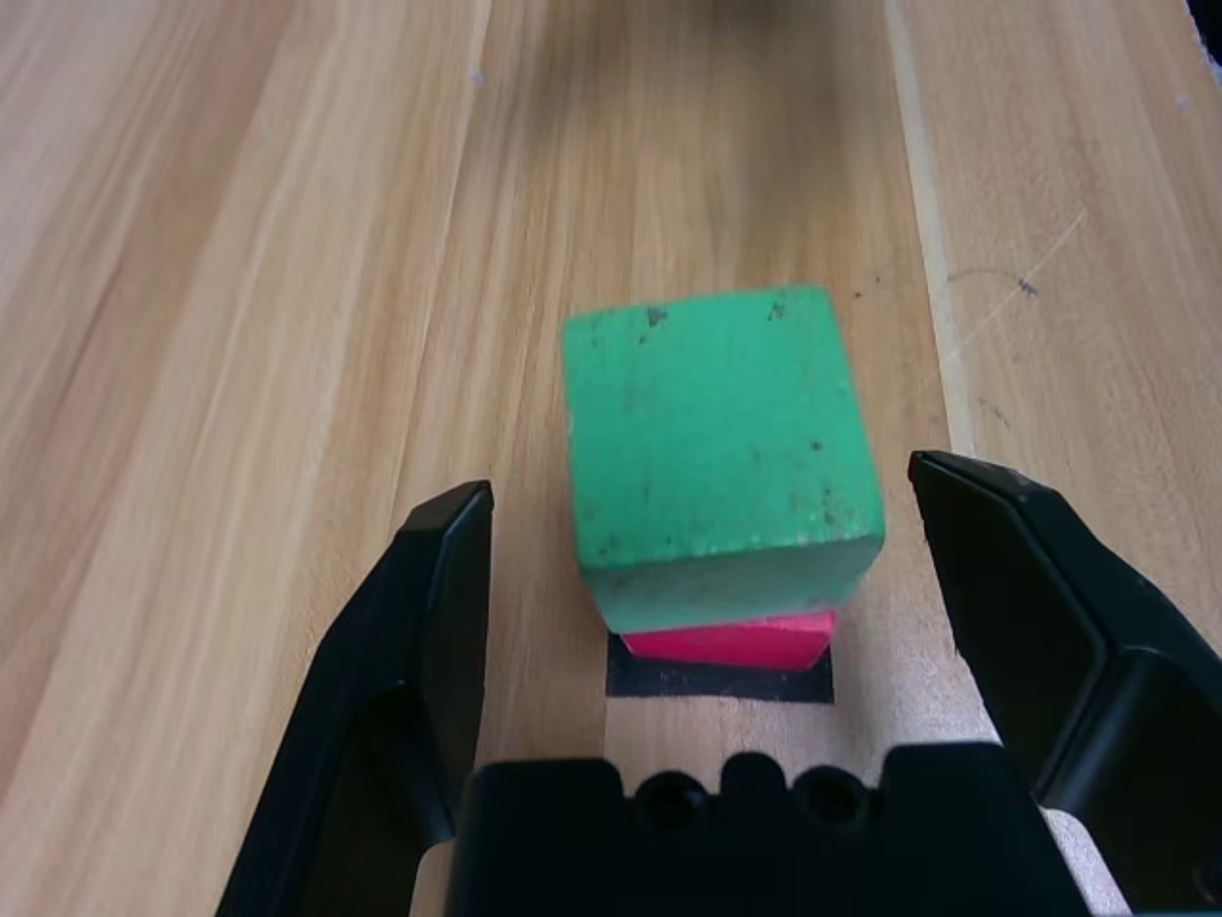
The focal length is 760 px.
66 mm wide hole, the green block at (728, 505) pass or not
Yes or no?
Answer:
yes
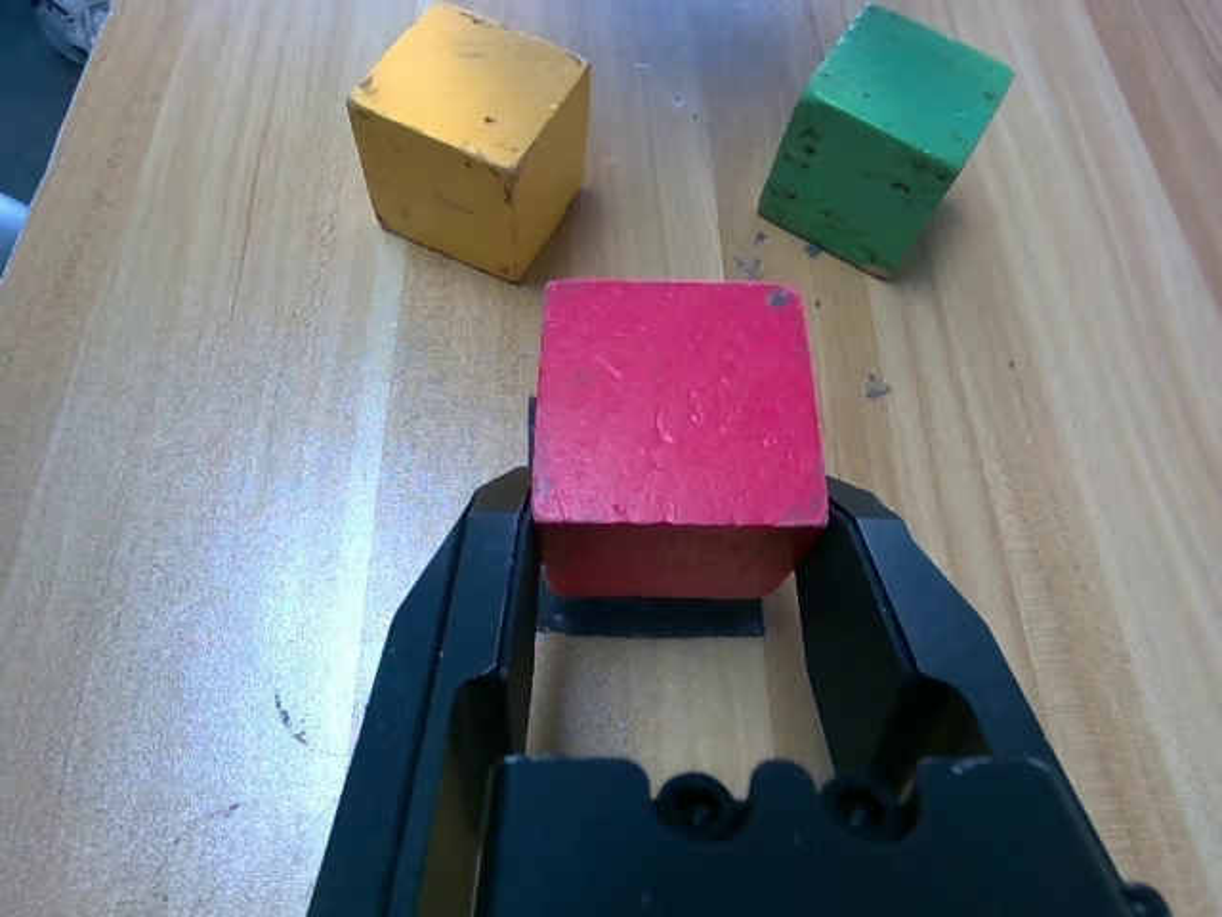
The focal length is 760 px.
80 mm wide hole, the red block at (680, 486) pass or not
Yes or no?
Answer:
yes
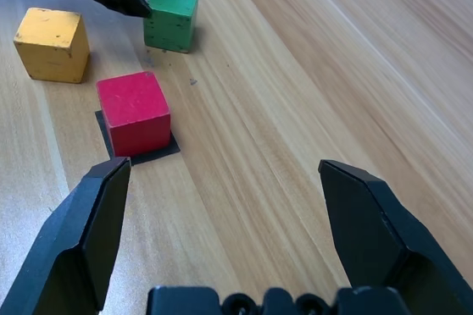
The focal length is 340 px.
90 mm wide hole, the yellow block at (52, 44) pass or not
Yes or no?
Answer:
yes
